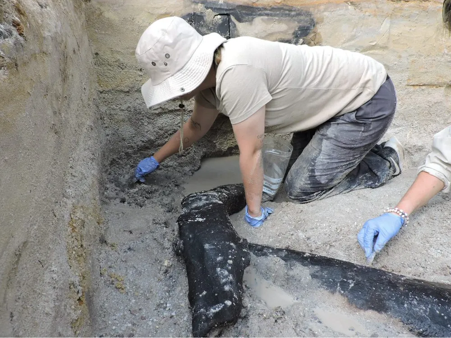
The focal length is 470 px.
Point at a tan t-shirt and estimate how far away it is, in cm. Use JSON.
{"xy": [290, 82], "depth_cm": 144.6}
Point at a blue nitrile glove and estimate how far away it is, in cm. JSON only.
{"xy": [379, 230], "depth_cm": 139.6}
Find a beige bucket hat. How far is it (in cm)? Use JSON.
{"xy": [174, 59], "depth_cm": 129.3}
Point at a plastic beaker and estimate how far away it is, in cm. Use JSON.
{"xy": [274, 163], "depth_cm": 182.1}
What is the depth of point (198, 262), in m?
1.27
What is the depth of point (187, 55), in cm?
129.8
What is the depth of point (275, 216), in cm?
162.0
